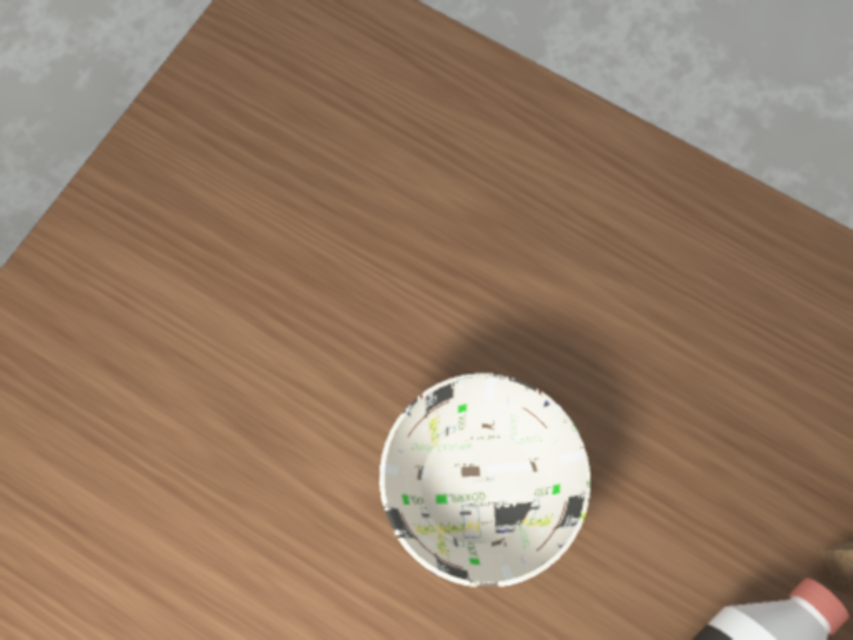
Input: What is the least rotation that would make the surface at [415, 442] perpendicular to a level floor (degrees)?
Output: 28
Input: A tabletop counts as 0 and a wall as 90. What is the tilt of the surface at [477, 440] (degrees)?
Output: 0
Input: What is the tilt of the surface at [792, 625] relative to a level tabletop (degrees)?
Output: 42
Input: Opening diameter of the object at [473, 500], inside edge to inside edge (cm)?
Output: 11.7
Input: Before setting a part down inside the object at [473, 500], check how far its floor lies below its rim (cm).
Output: 5.2
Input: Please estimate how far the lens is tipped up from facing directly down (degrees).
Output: 16
